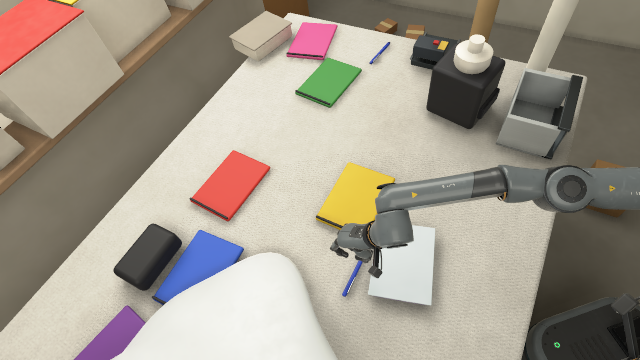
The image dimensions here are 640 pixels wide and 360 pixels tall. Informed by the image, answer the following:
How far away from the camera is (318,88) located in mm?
1497

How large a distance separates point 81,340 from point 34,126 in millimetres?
751

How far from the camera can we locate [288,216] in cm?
120.4

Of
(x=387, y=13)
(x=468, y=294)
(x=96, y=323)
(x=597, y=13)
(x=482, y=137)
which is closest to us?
(x=468, y=294)

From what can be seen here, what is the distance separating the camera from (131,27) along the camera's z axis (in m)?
1.542

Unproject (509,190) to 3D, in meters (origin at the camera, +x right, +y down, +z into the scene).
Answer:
(0.374, 0.021, 0.753)

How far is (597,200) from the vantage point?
73.3 centimetres

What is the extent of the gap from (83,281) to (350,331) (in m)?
0.818

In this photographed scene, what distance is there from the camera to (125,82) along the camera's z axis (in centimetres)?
164.8

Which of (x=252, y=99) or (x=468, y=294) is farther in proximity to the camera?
(x=252, y=99)

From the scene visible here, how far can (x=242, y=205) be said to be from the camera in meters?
1.247

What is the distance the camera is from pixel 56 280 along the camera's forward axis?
1.170m

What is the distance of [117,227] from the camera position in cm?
125.4

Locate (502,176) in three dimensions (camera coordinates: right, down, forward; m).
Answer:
(0.363, -0.007, 0.759)

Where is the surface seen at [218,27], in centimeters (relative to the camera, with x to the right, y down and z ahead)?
(-54.0, -81.1, 203.0)

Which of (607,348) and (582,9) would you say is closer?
(607,348)

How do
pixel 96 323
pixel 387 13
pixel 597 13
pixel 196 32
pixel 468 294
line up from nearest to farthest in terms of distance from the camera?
pixel 468 294
pixel 96 323
pixel 196 32
pixel 597 13
pixel 387 13

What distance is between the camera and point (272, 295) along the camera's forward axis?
962mm

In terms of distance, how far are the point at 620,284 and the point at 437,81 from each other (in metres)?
1.303

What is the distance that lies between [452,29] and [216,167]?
7.352 ft

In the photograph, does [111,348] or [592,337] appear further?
[592,337]

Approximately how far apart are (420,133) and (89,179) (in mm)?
1395

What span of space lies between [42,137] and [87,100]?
197 mm
